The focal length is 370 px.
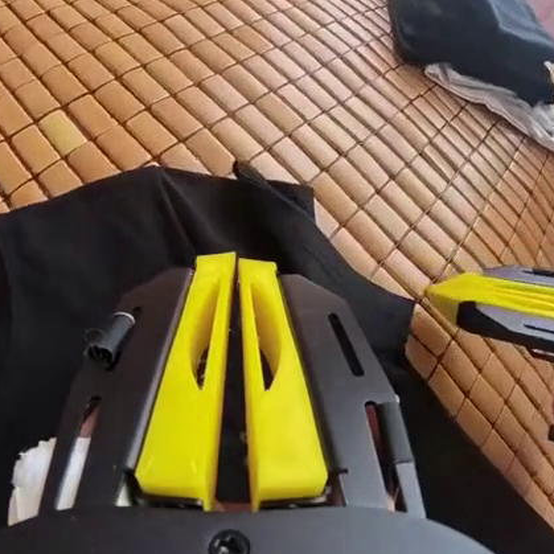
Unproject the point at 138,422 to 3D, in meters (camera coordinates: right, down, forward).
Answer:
(-0.027, 0.029, 0.068)

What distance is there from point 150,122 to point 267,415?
9.52 inches

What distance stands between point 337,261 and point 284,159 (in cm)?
8.9

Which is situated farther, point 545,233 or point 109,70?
point 545,233

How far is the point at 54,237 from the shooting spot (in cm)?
19.8

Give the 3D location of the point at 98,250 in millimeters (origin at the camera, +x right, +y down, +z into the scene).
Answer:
(-107, -15, 206)

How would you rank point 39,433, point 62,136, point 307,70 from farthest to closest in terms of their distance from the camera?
point 307,70 > point 62,136 > point 39,433

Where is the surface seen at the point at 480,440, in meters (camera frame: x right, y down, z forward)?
(0.163, 0.130, 0.258)

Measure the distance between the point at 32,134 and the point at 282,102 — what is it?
200 mm

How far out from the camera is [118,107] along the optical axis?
0.797 ft

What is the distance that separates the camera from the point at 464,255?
30.4 centimetres

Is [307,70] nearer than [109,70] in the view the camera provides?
No

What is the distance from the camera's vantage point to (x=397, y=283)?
0.28 meters

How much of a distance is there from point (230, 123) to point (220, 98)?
1.05 inches

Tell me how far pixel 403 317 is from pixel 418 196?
0.12 metres

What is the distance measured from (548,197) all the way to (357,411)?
451 mm

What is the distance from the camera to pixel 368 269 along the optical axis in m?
0.27

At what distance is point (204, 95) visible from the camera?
269mm

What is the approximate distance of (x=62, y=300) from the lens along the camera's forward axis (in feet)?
0.64

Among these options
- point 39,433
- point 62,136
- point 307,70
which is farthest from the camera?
point 307,70

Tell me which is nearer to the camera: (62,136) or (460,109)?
(62,136)

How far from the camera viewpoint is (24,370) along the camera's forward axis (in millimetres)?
177

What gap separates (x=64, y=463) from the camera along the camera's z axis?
0.06 m
